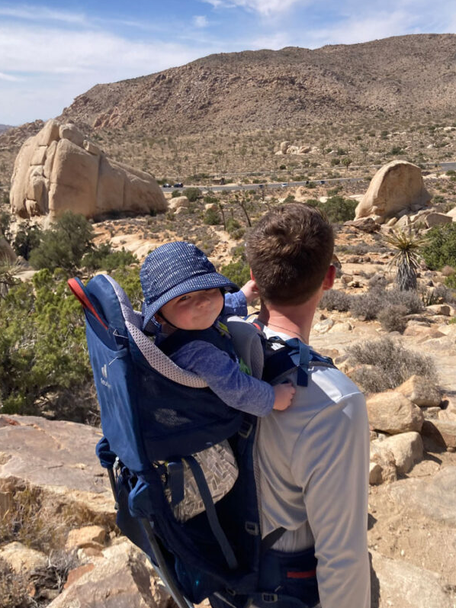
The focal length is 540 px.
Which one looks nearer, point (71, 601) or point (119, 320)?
point (119, 320)

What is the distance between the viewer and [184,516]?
4.79ft

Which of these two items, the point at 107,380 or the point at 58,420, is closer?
the point at 107,380

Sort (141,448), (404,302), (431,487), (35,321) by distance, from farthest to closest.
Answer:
(404,302) > (35,321) > (431,487) > (141,448)

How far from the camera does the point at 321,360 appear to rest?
1.41 meters

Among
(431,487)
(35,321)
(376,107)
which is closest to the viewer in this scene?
(431,487)

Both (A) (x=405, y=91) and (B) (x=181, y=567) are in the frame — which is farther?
(A) (x=405, y=91)

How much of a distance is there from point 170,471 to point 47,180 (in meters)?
28.8

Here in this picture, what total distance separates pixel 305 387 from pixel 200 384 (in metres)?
0.27

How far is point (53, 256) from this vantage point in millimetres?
20561

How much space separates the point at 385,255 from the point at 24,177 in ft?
64.4

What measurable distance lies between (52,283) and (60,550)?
7.72m

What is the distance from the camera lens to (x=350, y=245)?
20.8 metres

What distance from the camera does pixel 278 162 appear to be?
2029 inches

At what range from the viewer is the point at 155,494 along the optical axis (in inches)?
53.9

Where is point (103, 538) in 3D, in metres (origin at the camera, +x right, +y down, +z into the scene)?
(-0.79, 1.48, 3.30)

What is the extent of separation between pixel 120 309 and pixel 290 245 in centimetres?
49

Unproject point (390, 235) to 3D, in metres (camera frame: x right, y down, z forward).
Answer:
(6.56, -2.75, 21.98)

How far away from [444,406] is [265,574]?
4517 mm

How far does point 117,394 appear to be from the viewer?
4.50ft

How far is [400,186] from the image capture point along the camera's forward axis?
2453 centimetres

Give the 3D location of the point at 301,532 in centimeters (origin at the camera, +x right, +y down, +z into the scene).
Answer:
(21, 65, 150)

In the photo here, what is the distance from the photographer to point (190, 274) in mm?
1510
